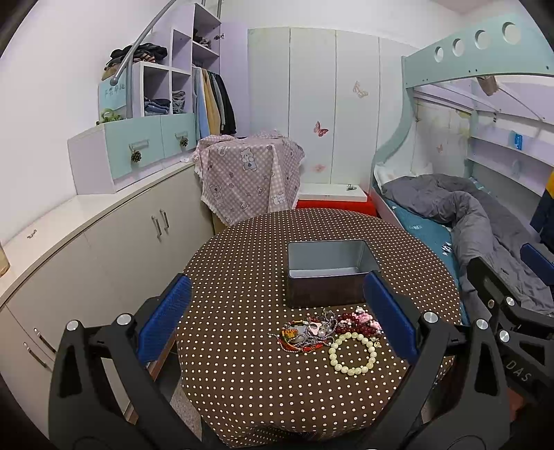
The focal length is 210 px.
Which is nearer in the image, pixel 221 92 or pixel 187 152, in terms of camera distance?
pixel 187 152

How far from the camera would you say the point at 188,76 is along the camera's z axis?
106.8 centimetres

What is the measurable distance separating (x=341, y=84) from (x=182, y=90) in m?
1.225

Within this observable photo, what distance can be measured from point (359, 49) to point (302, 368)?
2.034 metres

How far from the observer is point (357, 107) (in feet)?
5.080

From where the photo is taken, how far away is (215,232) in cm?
141.8

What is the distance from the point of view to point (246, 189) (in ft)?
3.945

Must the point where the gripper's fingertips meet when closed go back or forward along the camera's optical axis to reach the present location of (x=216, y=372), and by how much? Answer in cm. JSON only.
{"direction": "forward", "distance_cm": 7.7}

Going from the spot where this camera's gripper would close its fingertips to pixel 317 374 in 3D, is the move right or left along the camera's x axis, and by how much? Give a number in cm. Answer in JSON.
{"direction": "right", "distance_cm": 4.8}

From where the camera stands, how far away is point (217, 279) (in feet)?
1.214

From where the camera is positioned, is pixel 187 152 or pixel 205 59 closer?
pixel 187 152

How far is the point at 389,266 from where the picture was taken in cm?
38.5

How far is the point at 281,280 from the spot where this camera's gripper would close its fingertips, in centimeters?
25.2

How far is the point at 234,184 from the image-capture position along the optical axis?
3.951ft

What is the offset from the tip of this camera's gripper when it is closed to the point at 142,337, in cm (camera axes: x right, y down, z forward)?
(-4.9, 1.0, -7.4)

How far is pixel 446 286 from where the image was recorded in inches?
12.06

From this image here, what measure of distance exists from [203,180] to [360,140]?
4.311 feet

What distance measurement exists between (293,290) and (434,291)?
27.4cm

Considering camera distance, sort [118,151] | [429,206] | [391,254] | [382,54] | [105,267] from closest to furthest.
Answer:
1. [391,254]
2. [105,267]
3. [118,151]
4. [429,206]
5. [382,54]

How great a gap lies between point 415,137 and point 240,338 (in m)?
2.026

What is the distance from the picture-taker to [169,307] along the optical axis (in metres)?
0.080

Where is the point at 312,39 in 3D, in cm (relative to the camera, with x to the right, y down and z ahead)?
(28.4, -145.5, 133.0)

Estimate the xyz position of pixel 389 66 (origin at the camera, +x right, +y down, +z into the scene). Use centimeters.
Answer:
(95.6, -127.4, 132.6)

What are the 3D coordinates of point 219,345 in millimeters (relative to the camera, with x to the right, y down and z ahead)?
(-81, 179, 246)

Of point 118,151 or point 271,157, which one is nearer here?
point 118,151

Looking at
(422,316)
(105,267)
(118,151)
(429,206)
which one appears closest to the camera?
(422,316)

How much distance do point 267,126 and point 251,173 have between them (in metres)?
0.761
